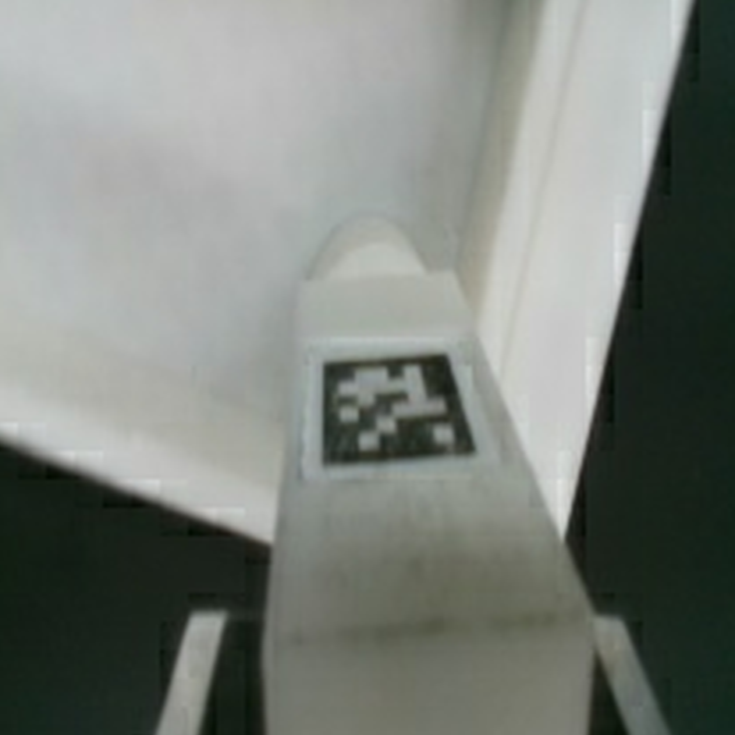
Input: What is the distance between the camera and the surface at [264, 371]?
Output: 14.5 cm
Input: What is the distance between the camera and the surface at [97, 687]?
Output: 15.6 cm
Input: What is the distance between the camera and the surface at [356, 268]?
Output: 13.0 cm
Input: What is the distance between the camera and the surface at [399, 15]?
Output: 13.5 cm
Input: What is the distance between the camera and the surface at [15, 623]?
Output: 15.1 cm
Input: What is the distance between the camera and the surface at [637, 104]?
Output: 11.3 cm
